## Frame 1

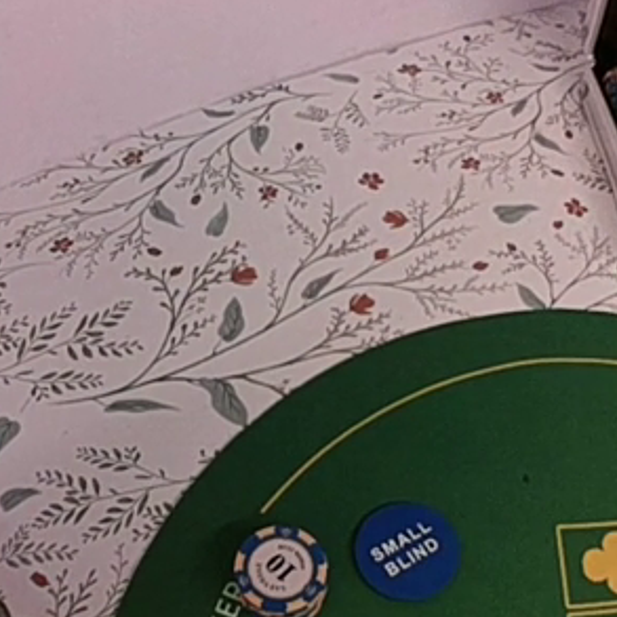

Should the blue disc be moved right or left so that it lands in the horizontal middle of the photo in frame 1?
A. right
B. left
B.
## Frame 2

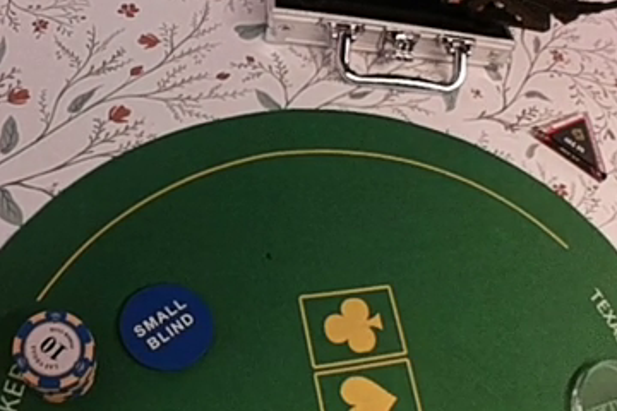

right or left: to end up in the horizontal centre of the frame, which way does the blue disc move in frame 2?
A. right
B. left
A.
